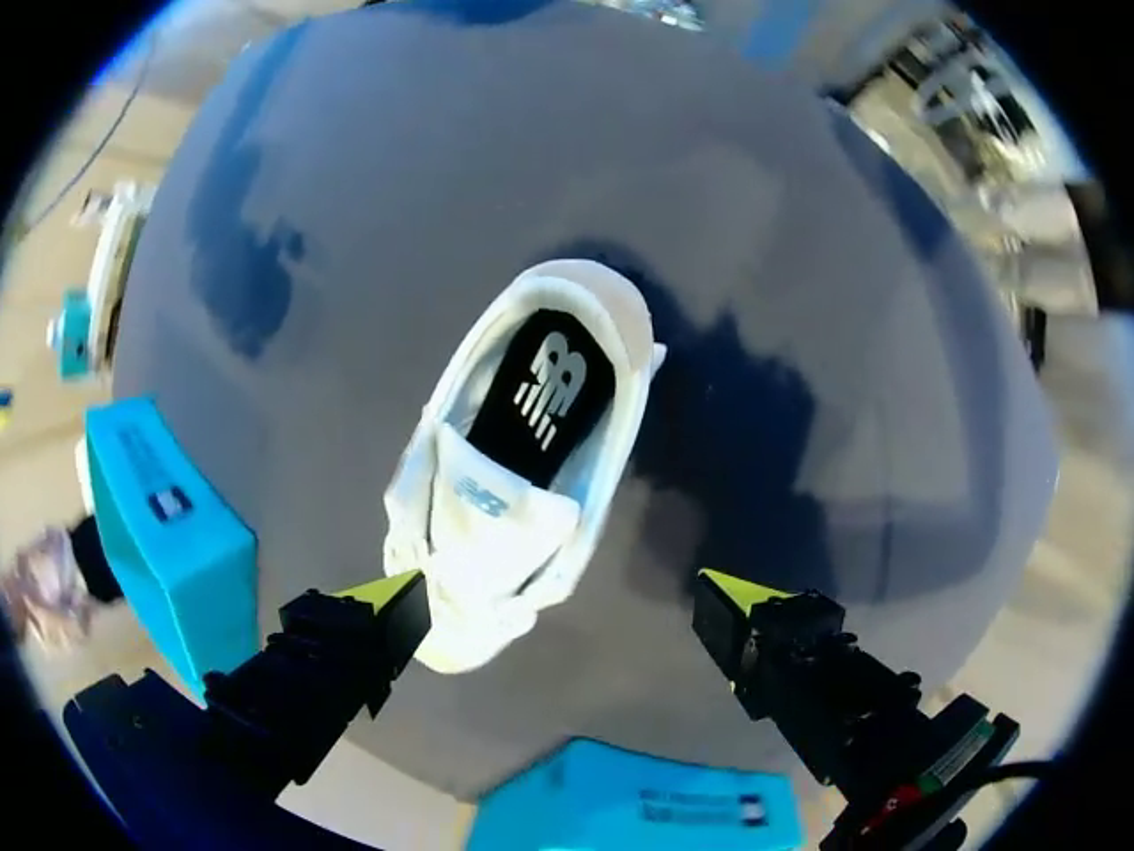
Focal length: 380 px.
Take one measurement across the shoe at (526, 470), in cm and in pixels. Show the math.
Actual size: about 9.0 cm
Opposite edges: (420, 421), (608, 509)
Size in the image = sqrt((608 - 420)^2 + (509 - 421)^2) = 208 px
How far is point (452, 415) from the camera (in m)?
0.17
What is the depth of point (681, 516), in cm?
24.4
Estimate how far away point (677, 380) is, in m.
0.23
